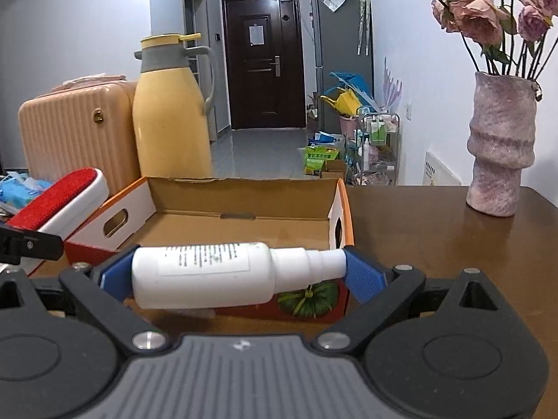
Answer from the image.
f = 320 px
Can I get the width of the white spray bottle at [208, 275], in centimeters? Something like 2.5 centimeters.
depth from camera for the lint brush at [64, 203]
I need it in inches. 8.4 inches from the camera.
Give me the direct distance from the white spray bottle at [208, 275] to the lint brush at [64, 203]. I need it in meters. Looks like 0.161 meters.
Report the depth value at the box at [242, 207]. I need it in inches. The depth is 20.1 inches.
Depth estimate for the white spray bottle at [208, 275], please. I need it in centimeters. That's 11.2 centimeters.
